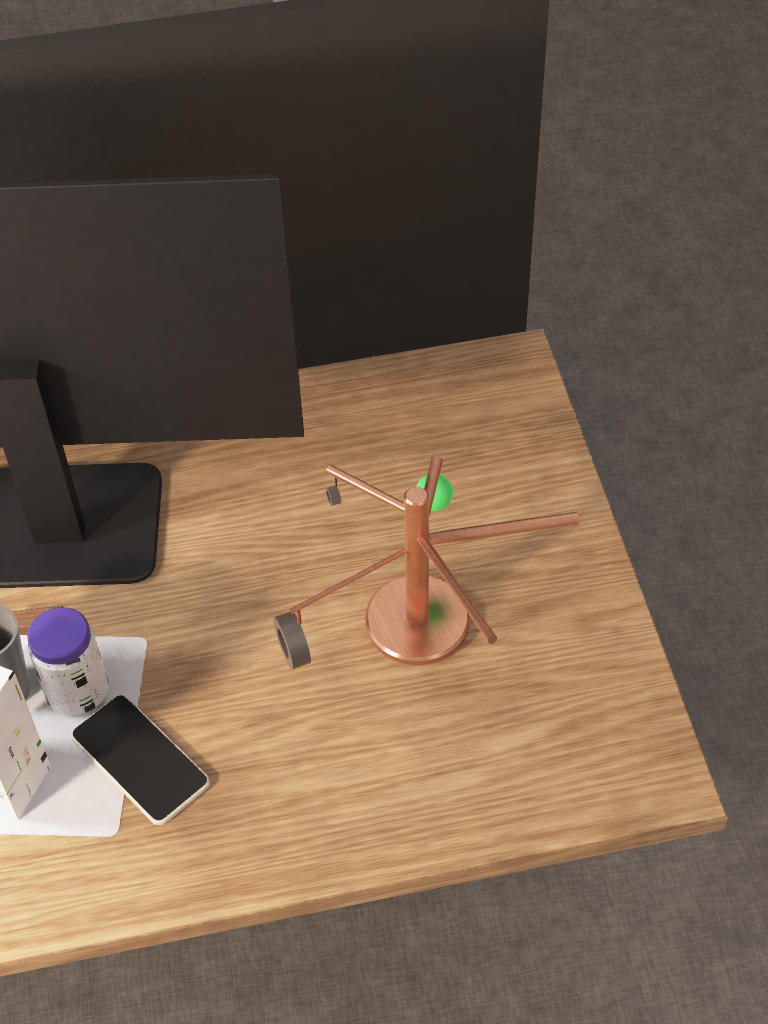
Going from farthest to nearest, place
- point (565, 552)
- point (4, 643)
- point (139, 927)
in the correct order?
1. point (565, 552)
2. point (4, 643)
3. point (139, 927)

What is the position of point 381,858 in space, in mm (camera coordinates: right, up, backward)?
(-2, -339, -1531)

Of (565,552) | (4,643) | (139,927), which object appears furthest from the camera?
(565,552)

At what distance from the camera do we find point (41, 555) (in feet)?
5.759

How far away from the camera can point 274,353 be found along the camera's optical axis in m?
1.571

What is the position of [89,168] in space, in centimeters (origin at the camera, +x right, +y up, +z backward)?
(-33.2, 38.7, -176.5)

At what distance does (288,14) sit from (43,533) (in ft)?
2.051

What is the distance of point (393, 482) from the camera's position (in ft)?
5.976

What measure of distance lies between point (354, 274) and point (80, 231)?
1.935 feet

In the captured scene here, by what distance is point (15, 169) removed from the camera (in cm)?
174.5

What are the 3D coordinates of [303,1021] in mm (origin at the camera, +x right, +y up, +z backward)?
(-117, -743, -2284)

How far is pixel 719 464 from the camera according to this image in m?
2.911

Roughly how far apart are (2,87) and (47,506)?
44.9 cm

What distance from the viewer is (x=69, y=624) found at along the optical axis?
5.158ft

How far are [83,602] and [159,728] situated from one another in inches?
7.58

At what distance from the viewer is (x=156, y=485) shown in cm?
181.4

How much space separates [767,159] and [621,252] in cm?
45.1

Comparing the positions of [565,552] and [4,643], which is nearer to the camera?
[4,643]

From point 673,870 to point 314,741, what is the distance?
3.304 feet

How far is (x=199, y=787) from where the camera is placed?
1573 mm

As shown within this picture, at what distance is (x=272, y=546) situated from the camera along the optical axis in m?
1.768

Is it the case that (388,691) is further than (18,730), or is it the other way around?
(388,691)
